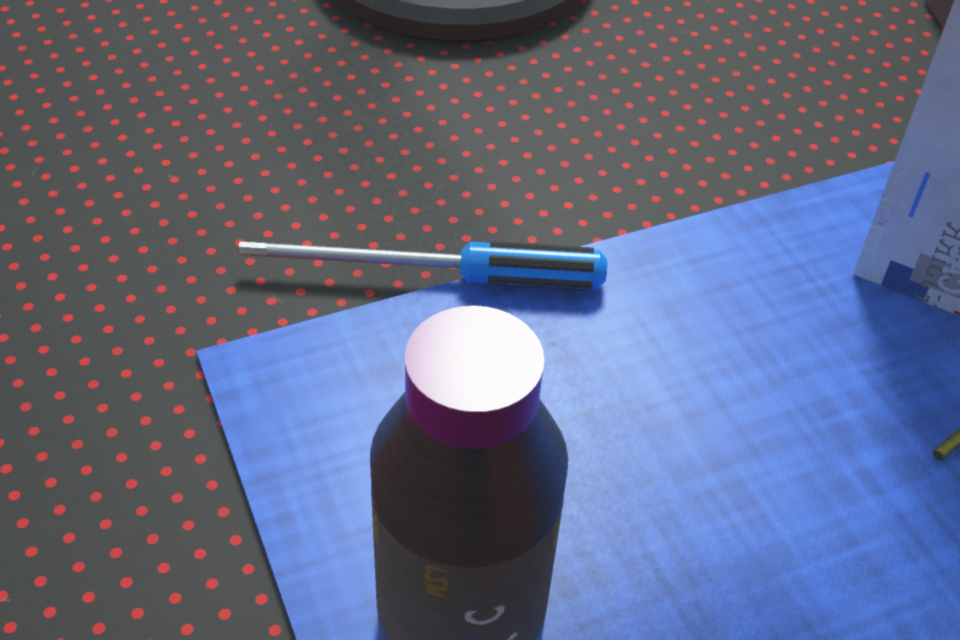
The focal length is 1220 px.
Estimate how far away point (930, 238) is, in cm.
42.3
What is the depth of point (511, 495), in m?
0.271
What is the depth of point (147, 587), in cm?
35.6
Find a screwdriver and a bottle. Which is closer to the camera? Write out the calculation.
Screwdriver: at (473, 262), depth ≈ 43.0 cm
Bottle: at (467, 485), depth ≈ 26.7 cm
Depths: 26.7 < 43.0
Answer: bottle
